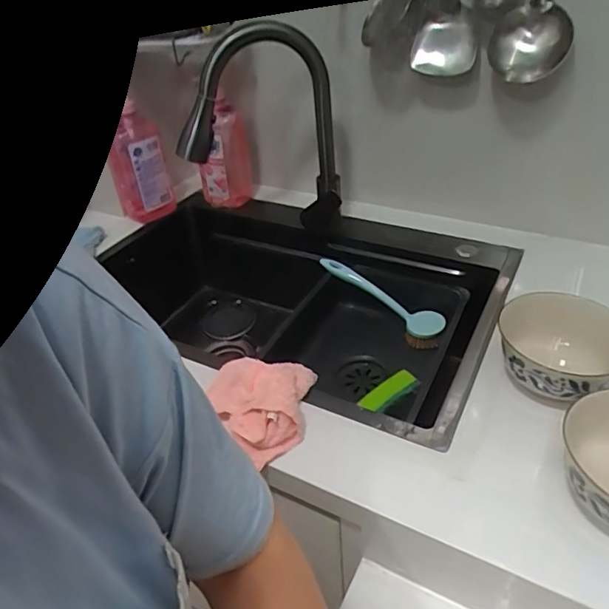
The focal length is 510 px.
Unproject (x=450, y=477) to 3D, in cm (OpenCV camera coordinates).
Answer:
(14.6, 17.3, 51.4)

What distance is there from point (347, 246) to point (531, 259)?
1.069ft

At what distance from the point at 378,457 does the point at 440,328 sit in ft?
1.109

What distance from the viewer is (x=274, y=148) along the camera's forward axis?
37.13 inches

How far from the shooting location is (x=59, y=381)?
211 mm

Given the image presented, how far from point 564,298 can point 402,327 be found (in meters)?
0.302

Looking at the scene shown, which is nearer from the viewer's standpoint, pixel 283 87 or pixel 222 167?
pixel 283 87

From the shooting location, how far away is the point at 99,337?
231 mm

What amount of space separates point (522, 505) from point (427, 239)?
0.498 metres

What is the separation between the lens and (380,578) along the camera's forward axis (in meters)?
0.538

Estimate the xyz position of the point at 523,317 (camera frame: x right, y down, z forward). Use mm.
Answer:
(271, 16, 634)

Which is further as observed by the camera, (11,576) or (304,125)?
(304,125)

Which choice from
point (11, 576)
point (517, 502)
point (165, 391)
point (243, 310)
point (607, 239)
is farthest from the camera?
point (243, 310)

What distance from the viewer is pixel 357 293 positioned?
90.6cm

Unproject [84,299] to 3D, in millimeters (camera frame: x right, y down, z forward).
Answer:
(-96, -2, 225)

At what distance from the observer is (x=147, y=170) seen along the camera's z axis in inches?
36.20

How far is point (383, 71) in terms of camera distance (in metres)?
0.756

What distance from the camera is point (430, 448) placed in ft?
1.790

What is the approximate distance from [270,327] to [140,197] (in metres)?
0.353

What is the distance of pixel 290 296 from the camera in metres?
1.009

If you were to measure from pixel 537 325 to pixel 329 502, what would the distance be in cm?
32.9

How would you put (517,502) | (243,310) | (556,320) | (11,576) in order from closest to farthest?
(11,576) → (517,502) → (556,320) → (243,310)

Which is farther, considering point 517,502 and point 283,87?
point 283,87
